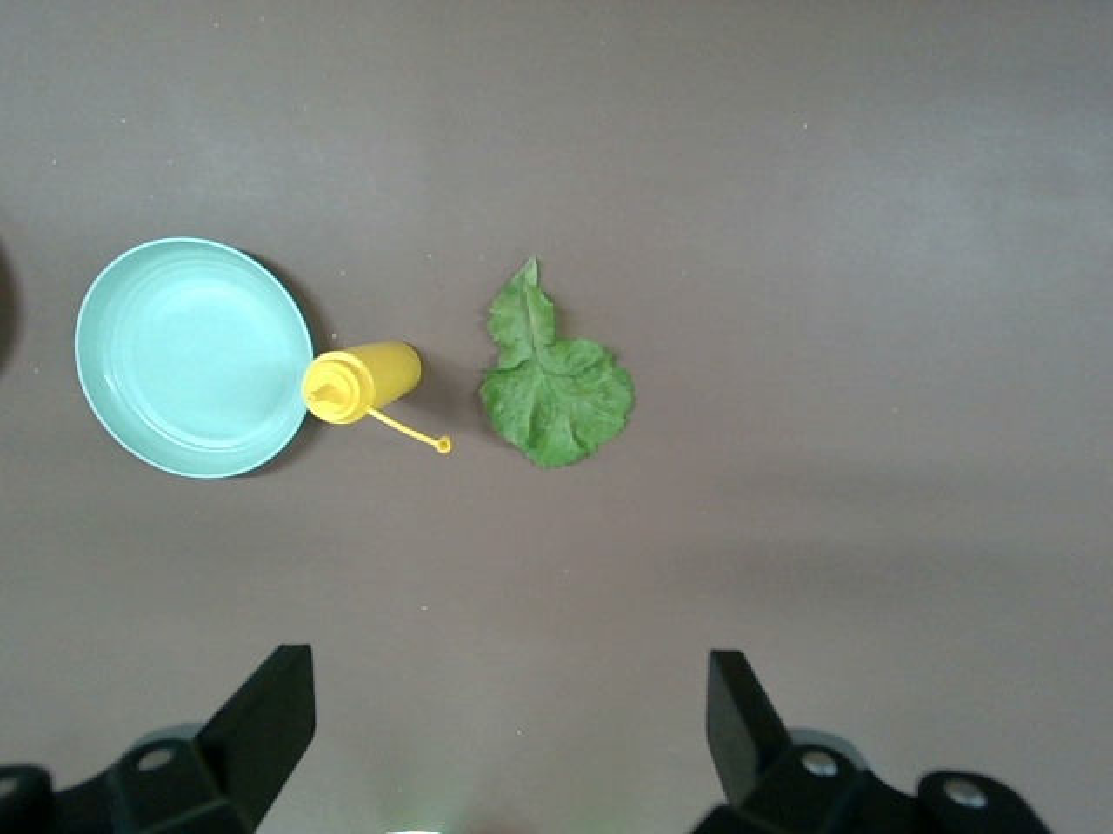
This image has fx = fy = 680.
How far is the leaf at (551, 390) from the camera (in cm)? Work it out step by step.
Actual size ≈ 14.2 cm
Edges: (490, 315), (597, 446)
Apparent size = √((597 − 490)² + (446 − 315)²) = 169 px
Depth = focal length × actual size / apparent size = 680 × 14.2 / 169 = 57.1 cm
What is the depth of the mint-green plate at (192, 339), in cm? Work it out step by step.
Actual size ≈ 19.8 cm
Edges: (193, 238), (193, 476)
Apparent size = 476 − 238 = 238 px
Depth = focal length × actual size / apparent size = 680 × 19.8 / 238 = 56.6 cm
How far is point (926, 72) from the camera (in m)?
0.52
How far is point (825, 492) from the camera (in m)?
0.58
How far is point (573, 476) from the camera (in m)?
0.59
